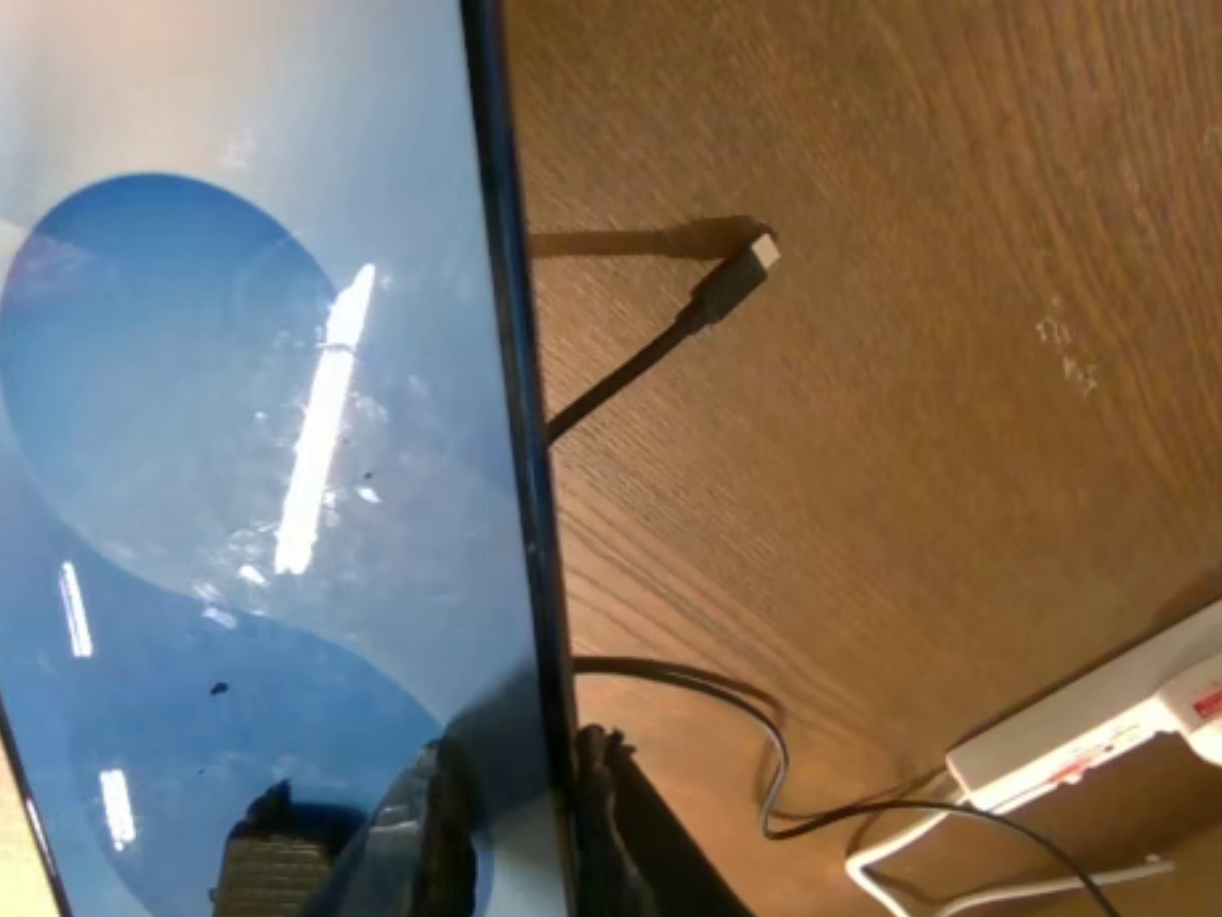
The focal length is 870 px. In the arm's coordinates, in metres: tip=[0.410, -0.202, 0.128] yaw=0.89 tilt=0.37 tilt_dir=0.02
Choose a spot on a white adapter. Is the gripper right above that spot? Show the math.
White adapter: at (1202, 687)
Where the gripper would land: (380, 231)
Error right in the image ≈ 0.349 m
Error up in the image ≈ -0.242 m
Image right, in the arm's axes = (cos(yaw), sin(yaw)) = (cos(0.89), sin(0.89)) = (0.629, 0.777)
Image up, in the arm's axes = (-sin(yaw), cos(yaw)) = (-0.777, 0.629)
Move = error right × image right + error up × image up = 0.349 × (0.629, 0.777) + (-0.242) × (-0.777, 0.629) = (0.408, 0.119) m
Target = tip + move = (0.410, -0.202) + (0.408, 0.119) = (0.818, -0.083) m
Length of the move = √(0.408² + 0.119²) = 0.425 m
Lined up (within 0.02 m)? 0.425 ≥ 0.02, so no
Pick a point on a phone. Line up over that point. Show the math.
Phone: at (174, 195)
Where the gripper would land: (380, 231)
Error right in the image ≈ -0.023 m
Error up in the image ≈ 0.061 m
Image right, in the arm's axes = (cos(yaw), sin(yaw)) = (cos(0.89), sin(0.89)) = (0.629, 0.777)
Image up, in the arm's axes = (-sin(yaw), cos(yaw)) = (-0.777, 0.629)
Move = error right × image right + error up × image up = -0.023 × (0.629, 0.777) + 0.061 × (-0.777, 0.629) = (-0.062, 0.020) m
Target = tip + move = (0.410, -0.202) + (-0.062, 0.020) = (0.348, -0.182) m
Length of the move = √((-0.062)² + 0.020²) = 0.065 m
Already lined up (within 0.02 m)? 0.065 ≥ 0.02, so no
